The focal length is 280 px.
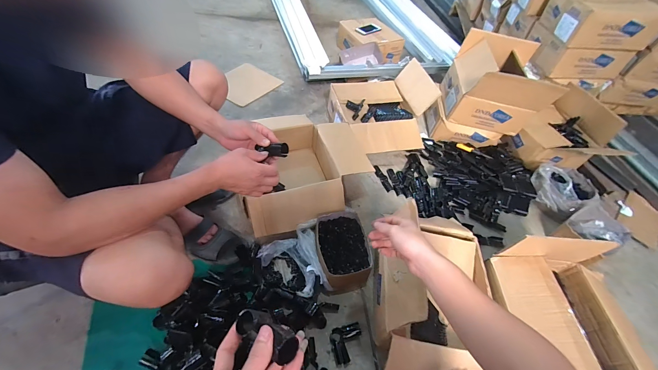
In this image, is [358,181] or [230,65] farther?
[230,65]

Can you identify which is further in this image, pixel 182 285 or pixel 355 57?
pixel 355 57

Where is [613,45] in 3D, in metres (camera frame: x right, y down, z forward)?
(1.108, -0.545, 1.082)

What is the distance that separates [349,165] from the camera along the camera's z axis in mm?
963

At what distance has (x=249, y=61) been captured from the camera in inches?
59.79

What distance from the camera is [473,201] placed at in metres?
1.044

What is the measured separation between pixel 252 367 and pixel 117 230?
36.3 cm

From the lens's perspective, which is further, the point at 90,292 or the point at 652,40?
the point at 652,40

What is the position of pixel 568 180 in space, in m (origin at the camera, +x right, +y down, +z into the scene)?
(0.869, -0.016, 1.010)

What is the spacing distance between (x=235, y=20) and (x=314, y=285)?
1.703 meters

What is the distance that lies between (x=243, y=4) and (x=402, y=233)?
7.035 ft

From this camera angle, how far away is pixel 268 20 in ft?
5.877

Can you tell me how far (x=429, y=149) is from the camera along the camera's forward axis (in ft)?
4.026

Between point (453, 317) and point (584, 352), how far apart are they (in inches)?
18.54

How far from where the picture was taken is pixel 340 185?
2.964ft

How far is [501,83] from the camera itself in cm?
98.3

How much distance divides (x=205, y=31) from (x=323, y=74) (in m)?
0.852

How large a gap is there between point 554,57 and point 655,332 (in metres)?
1.033

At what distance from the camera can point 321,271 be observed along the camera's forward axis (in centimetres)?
78.2

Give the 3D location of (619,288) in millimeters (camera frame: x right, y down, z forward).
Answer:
(950, 338, 910)

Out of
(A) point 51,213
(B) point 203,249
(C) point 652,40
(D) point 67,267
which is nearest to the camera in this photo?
(A) point 51,213

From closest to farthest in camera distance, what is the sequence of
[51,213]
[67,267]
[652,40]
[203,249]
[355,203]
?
[51,213] → [67,267] → [203,249] → [355,203] → [652,40]

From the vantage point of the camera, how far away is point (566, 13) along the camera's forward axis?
1.093 metres
